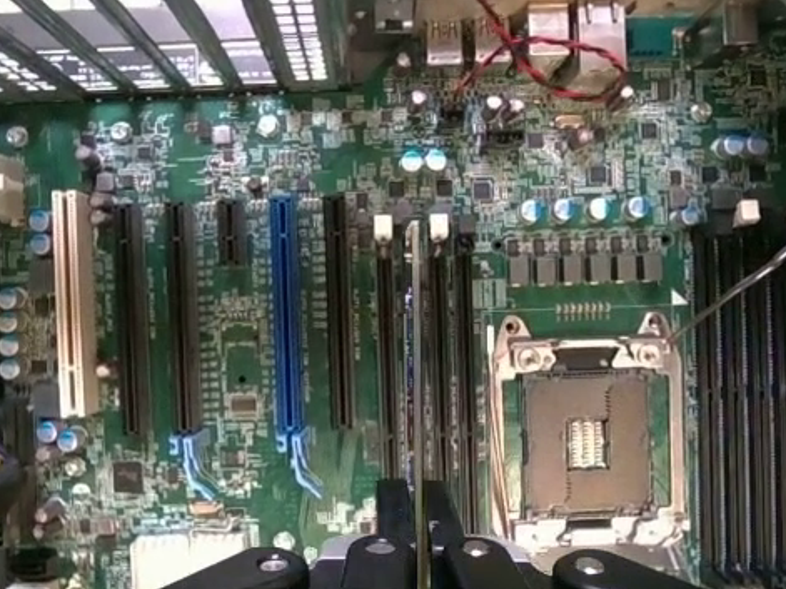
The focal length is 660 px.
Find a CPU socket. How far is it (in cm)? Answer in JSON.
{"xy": [589, 441], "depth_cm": 25.9}
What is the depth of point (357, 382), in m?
0.26
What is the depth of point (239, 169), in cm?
26.0
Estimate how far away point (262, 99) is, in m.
0.26
